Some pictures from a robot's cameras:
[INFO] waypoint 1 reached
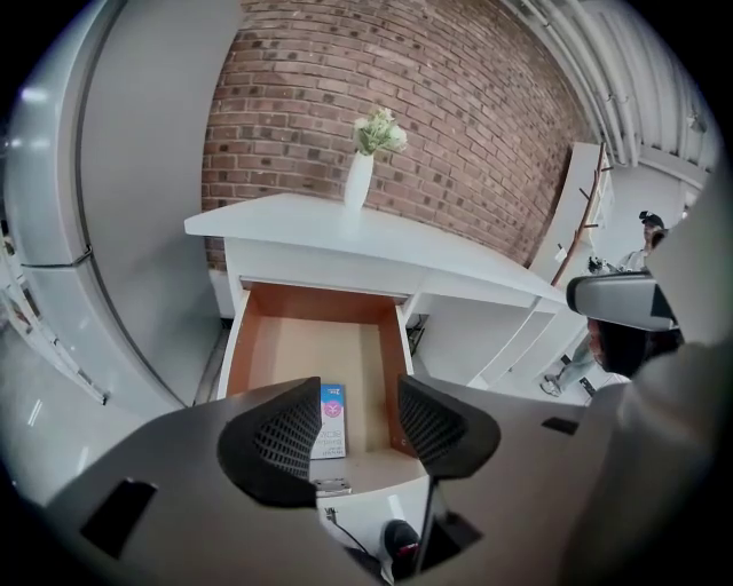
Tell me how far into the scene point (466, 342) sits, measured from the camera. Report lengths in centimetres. The depth is 74.4 centimeters.
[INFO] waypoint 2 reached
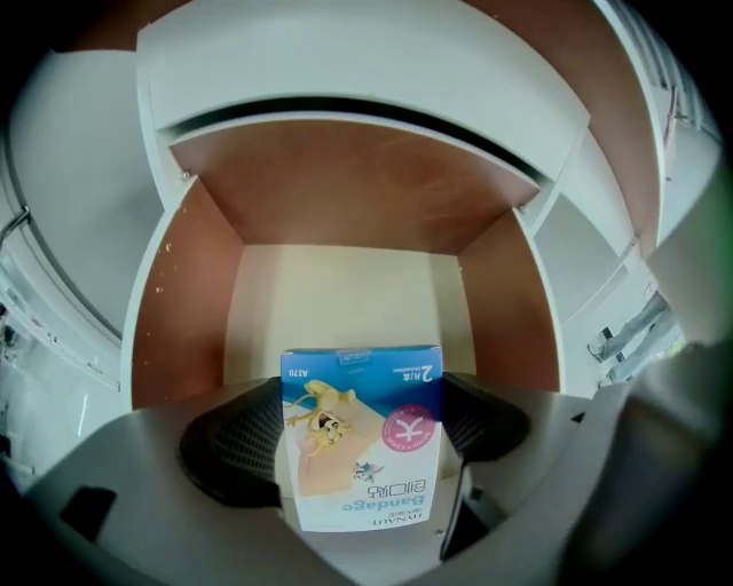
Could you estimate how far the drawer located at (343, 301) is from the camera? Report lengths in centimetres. The depth is 16.6 centimeters.
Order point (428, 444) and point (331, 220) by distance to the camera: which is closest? The nearer one is point (428, 444).
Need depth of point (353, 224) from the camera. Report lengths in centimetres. About 15.4 centimeters.
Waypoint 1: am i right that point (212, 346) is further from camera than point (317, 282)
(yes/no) yes
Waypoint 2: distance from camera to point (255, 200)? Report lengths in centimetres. It's 11.7 centimeters away.
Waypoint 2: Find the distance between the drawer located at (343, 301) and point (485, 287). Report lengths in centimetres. It's about 15.0 centimeters.
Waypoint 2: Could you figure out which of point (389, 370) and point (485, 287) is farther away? It would be point (485, 287).
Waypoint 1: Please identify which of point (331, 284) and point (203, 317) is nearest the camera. Looks like point (331, 284).
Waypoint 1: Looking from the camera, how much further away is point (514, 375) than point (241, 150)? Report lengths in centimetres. 51.8 centimeters more distance.
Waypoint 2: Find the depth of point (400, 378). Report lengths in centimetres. The depth is 7.4 centimeters.
